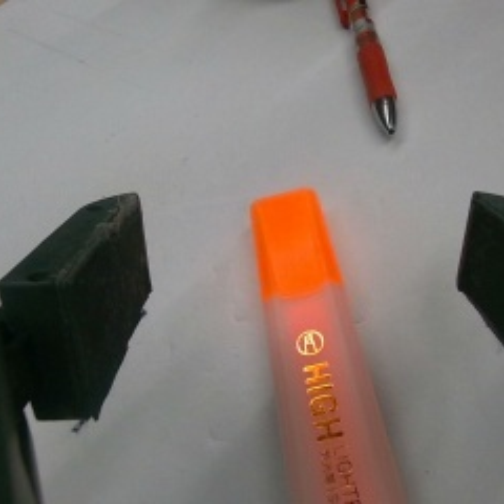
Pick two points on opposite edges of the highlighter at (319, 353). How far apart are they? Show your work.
Physical size ≈ 2.3 cm
Edge pixels: (271, 366), (357, 344)
Apparent size = √((357 − 271)² + (366 − 344)²) = 89 px
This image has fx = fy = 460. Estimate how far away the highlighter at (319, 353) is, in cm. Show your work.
Depth = focal length × physical size ÷ apparent size = 460 × 2.3 ÷ 89 = 11.9 cm
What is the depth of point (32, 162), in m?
0.215
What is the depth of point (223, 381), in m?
0.131
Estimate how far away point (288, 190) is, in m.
0.171
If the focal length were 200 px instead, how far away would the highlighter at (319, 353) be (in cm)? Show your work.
Depth = focal length × physical size ÷ apparent size = 200 × 2.3 ÷ 89 = 5.2 cm
